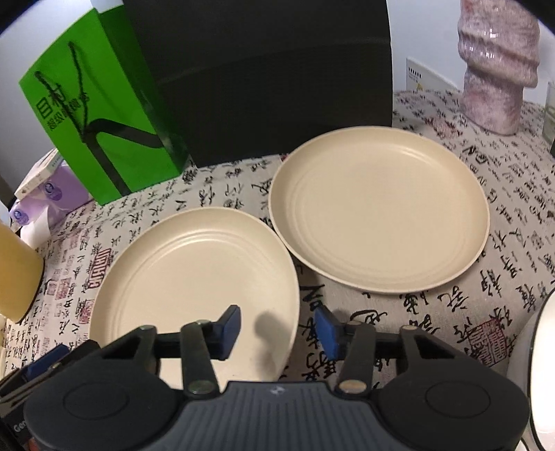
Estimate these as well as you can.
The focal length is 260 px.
Checking the point at 428,291 against the point at 446,159, the farther from the camera turns out to be the point at 446,159.
The actual distance between the point at 169,339 and the point at 428,291 is close to 17.7 centimeters.
From the viewpoint of this photo, the point at 85,213 is 36.4 centimeters away.
The picture puts the point at 169,339 at a depth of 8.8 centimeters.
The depth of the point at 107,312 is 21.0 centimeters.
